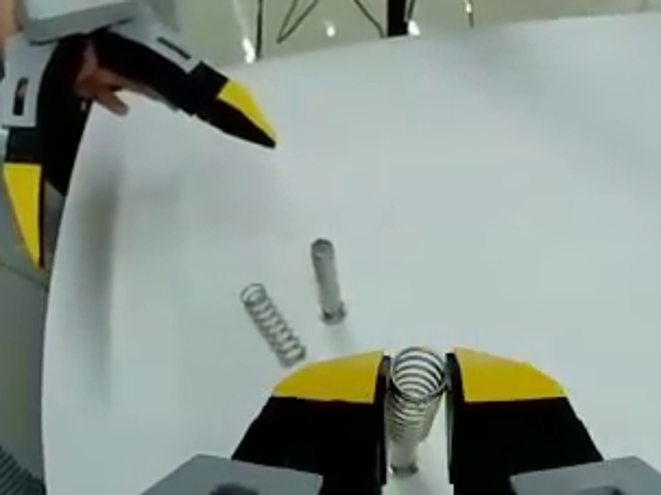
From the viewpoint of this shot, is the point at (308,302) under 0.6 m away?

Yes

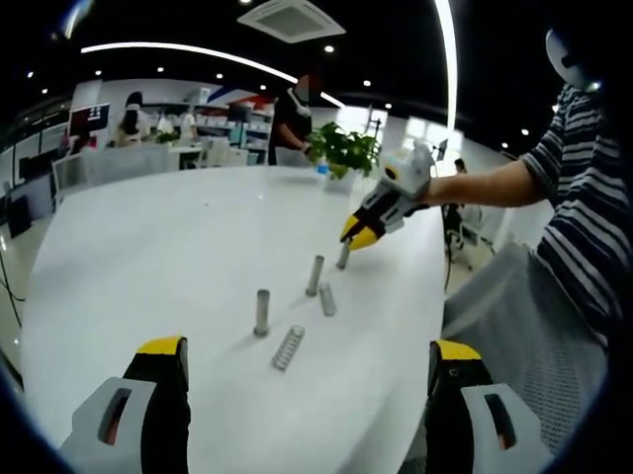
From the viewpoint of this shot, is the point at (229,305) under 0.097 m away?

No

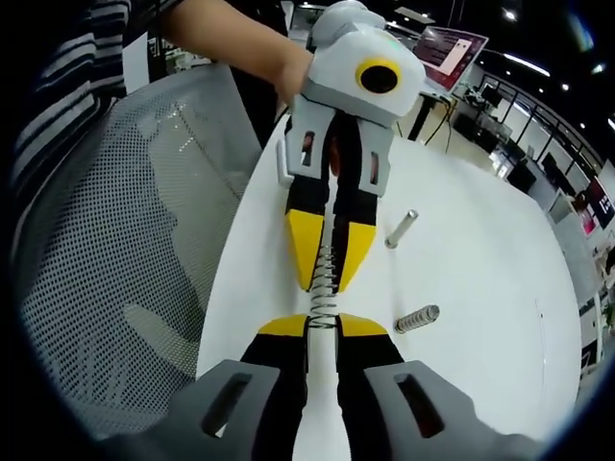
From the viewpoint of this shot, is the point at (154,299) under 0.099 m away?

No

